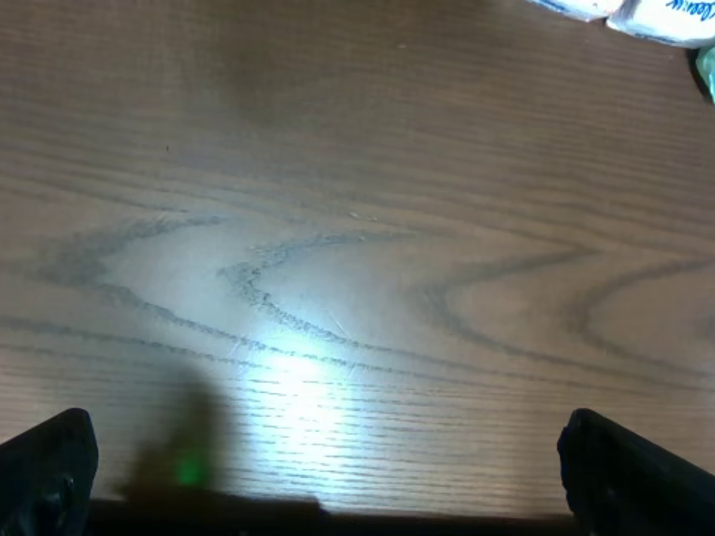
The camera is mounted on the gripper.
[request] How far from the camera would you say point x=696, y=332 is (centimeters)? Number only.
[reply] 33.3
[request] Checking: how far is point x=66, y=255 from point x=72, y=326 (centimeters)? Number only.
[reply] 4.1
[request] Point x=522, y=492 to point x=696, y=332, how far (centimeters)? Number only.
[reply] 15.8
[request] Is it point x=690, y=509 or point x=288, y=21 that's closer to the camera?
[reply] point x=690, y=509
